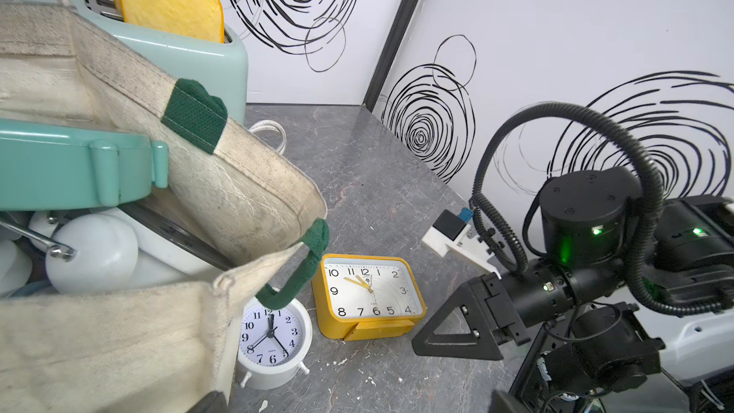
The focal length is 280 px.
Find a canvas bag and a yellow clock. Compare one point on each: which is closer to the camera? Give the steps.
Canvas bag: pixel (81, 374), depth ~ 9.7 cm
Yellow clock: pixel (368, 298), depth ~ 38.5 cm
Compare the depths: 9.7 < 38.5
Closer: canvas bag
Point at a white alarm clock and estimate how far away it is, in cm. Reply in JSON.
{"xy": [275, 331], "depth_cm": 30.4}
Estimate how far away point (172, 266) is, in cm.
19.0
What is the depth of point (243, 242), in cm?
27.2
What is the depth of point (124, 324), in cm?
9.7
